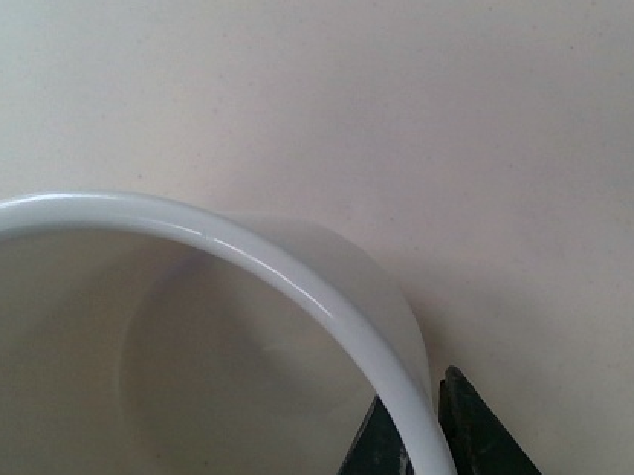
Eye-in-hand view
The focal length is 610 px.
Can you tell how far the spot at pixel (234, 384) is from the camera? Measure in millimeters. Somewhere near 169 millimeters.
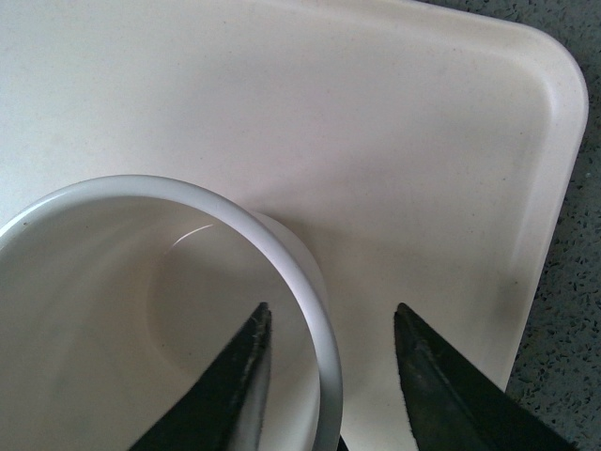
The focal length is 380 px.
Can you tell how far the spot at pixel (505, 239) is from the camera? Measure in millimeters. Somewhere near 159 millimeters.
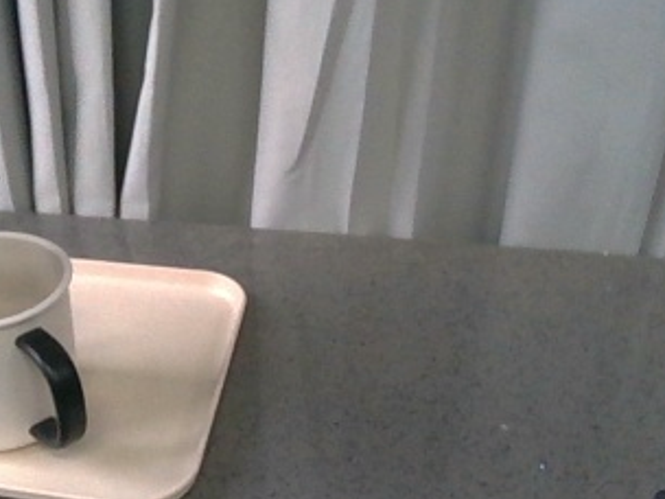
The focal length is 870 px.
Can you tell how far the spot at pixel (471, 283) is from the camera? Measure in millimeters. Somewhere near 641 millimeters.
